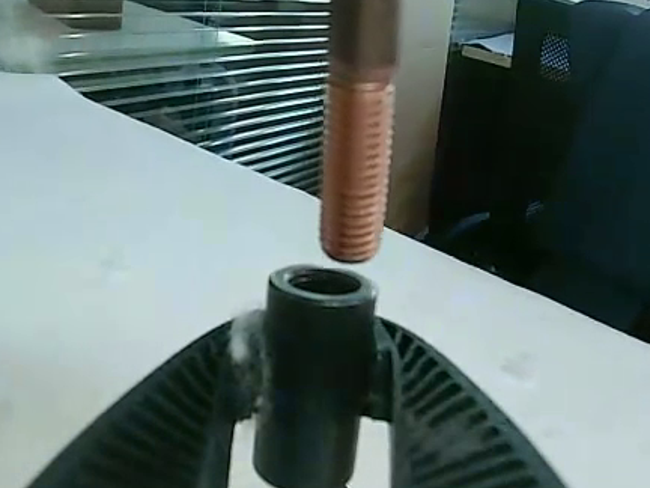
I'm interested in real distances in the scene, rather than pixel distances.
Based on this photo, what's the distance between the spot at pixel (112, 311) and the spot at pixel (33, 124)?
Answer: 0.315 m
Along the viewing direction, how far away is the spot at pixel (563, 219)?
Answer: 0.535 m
is the spot at pixel (407, 128) behind the spot at pixel (313, 253) depth-wise
Return a boolean.
Answer: true
